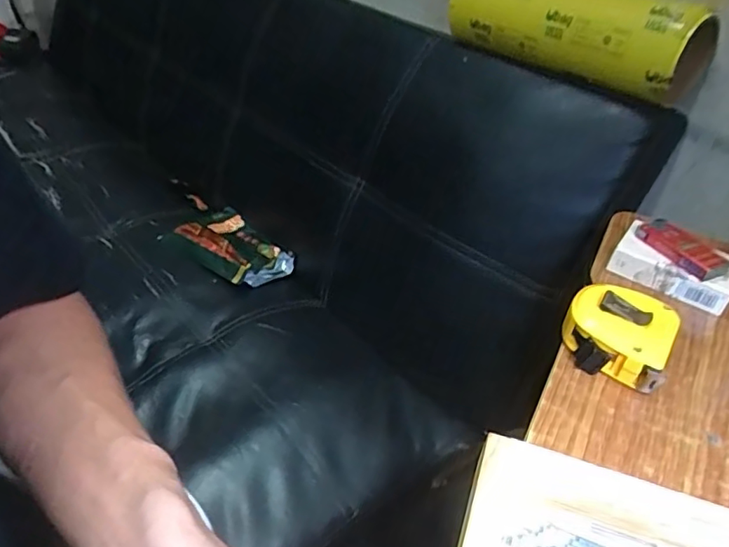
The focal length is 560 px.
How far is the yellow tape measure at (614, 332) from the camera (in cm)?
37.1
